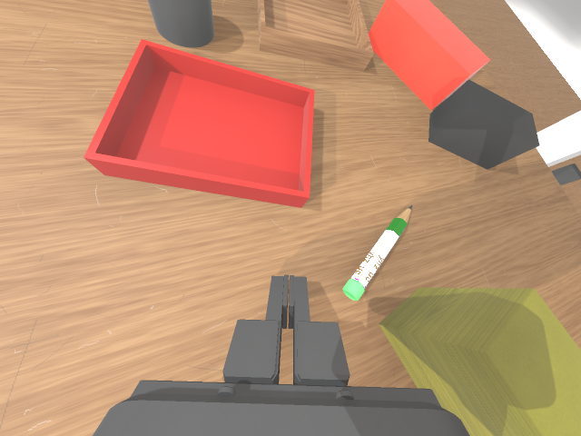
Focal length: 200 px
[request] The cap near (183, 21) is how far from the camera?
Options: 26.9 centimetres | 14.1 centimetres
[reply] 14.1 centimetres
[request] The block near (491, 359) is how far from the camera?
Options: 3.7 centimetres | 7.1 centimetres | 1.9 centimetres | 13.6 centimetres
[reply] 7.1 centimetres
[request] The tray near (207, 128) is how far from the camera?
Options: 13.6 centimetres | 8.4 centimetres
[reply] 13.6 centimetres
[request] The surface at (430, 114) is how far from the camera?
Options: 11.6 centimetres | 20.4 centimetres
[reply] 20.4 centimetres
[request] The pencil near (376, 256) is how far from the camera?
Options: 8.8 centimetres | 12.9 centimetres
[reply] 12.9 centimetres
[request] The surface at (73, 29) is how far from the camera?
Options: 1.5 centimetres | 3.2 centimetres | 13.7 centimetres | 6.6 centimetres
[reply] 13.7 centimetres
